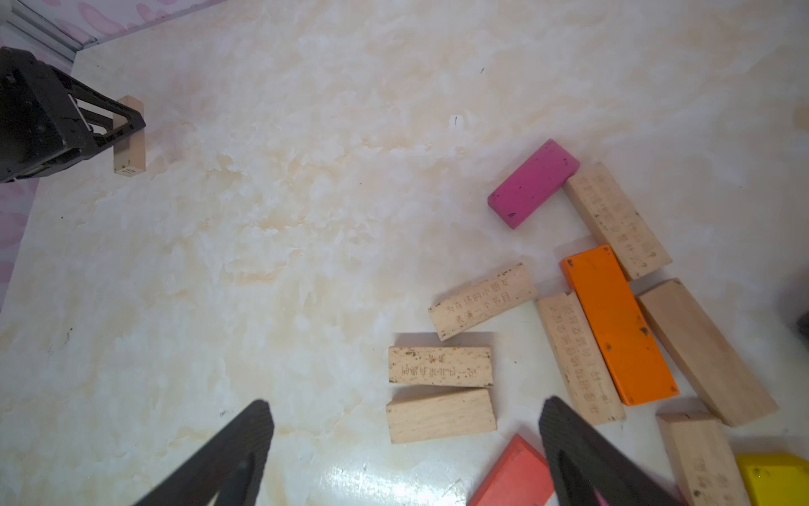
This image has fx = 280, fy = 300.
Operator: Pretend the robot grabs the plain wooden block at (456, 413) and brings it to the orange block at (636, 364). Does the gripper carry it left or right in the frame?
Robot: right
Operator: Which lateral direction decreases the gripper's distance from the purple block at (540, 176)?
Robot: right
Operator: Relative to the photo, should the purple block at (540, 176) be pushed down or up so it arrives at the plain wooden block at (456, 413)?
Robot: down
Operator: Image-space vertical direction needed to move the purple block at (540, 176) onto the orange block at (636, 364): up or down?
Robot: down
